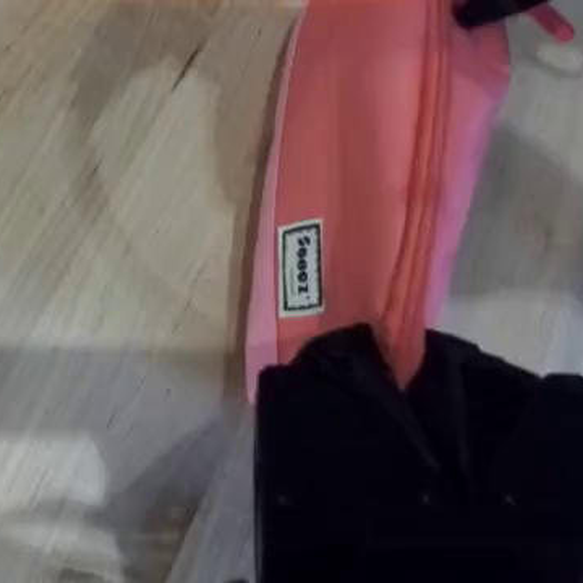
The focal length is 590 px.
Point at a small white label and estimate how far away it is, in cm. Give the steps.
Location: (302, 297)
Endpoints: (301, 222), (301, 314)
Apparent span = 314 - 222 = 92 px
Actual span ≈ 3.4 cm
Depth = focal length · actual span / apparent span = 590 · 3.4 / 92 = 21.8 cm
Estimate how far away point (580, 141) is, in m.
0.34
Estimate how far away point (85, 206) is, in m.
0.25
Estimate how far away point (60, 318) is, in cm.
24.0
